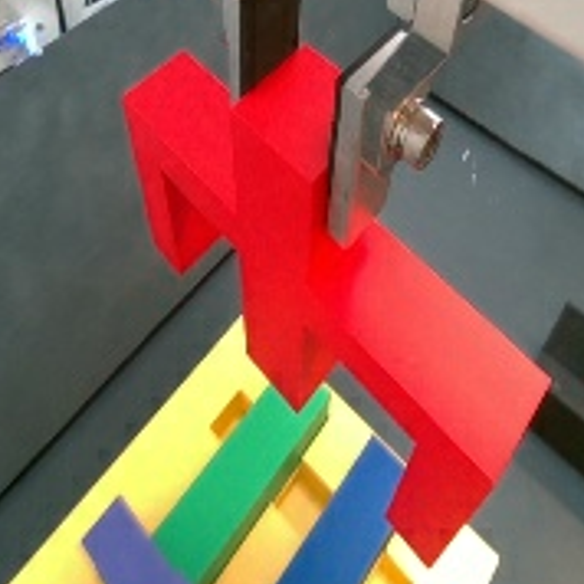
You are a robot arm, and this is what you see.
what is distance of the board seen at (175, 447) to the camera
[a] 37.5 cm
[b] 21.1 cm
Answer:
[a]
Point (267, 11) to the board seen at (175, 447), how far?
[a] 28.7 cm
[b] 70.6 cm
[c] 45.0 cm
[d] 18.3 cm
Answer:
[a]
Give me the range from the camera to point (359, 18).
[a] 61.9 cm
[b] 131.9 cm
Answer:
[a]
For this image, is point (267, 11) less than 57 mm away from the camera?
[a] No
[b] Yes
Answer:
[a]
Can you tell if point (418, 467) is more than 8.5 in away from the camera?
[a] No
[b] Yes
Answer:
[a]
